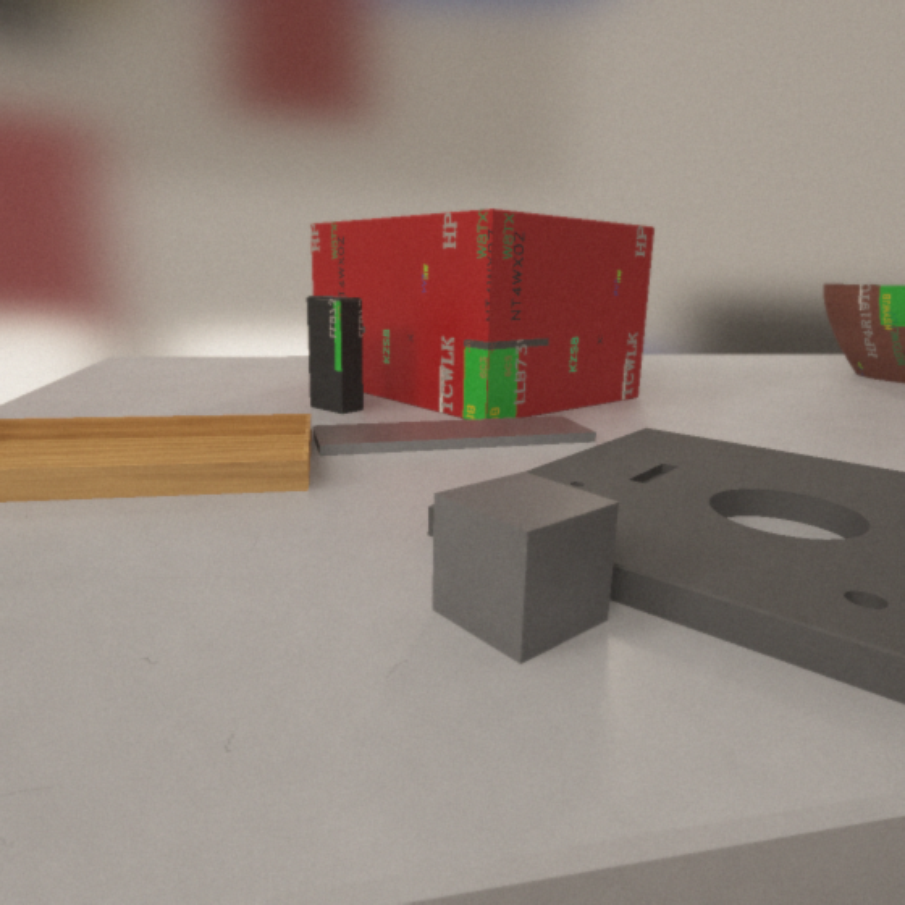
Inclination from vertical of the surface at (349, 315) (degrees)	0 degrees
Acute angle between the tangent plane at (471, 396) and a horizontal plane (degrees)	90 degrees
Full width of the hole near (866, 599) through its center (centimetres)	0.8 centimeters
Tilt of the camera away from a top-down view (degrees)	75 degrees
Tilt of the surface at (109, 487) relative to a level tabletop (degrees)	90 degrees
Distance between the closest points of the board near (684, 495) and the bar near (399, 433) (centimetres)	1.9 centimeters
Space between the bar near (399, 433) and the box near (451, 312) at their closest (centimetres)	0.6 centimeters
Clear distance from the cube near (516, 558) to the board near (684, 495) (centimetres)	0.4 centimeters
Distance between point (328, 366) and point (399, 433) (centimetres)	7.6 centimeters
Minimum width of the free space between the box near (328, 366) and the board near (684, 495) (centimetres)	13.6 centimeters
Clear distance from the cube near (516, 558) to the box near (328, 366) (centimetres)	19.2 centimeters
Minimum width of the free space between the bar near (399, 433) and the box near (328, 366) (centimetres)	4.1 centimeters
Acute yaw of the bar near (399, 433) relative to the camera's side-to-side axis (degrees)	16 degrees
